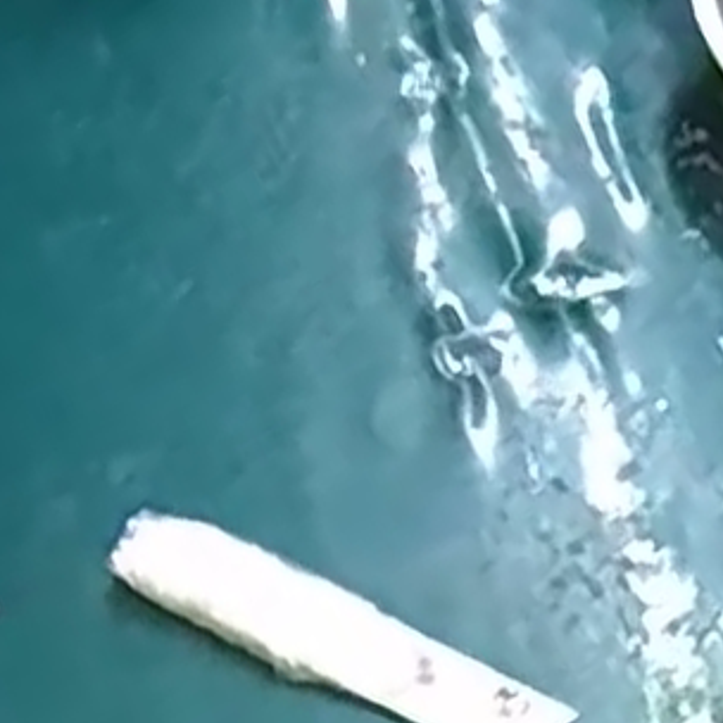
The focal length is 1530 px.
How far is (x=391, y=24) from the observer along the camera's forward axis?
44.7 centimetres

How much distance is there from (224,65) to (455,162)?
74 mm

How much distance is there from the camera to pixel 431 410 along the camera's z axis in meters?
0.383

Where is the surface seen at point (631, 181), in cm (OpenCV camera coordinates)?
(7.4, -5.0, 42.1)

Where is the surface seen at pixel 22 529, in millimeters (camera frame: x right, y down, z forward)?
(-81, 40, 370)

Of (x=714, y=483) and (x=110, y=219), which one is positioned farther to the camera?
(x=110, y=219)

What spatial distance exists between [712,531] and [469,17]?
175 millimetres

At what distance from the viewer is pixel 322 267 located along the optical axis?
15.94 inches

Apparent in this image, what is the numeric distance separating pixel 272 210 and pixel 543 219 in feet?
0.242

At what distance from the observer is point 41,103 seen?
437 mm

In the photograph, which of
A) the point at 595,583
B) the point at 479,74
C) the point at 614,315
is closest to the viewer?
the point at 595,583

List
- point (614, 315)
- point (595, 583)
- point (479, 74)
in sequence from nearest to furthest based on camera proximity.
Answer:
point (595, 583) → point (614, 315) → point (479, 74)

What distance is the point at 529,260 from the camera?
0.405 metres

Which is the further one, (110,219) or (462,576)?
(110,219)

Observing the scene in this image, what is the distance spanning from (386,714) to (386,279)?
11.6cm

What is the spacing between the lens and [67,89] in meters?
0.439

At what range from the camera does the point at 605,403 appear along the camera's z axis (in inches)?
15.13

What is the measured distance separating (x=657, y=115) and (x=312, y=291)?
0.116m

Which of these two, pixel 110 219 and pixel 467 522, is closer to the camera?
pixel 467 522

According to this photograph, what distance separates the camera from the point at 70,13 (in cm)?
45.7

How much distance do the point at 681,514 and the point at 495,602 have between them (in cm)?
4.9

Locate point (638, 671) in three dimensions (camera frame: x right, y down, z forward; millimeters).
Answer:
(62, 69, 348)

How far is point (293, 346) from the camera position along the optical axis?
0.391 m
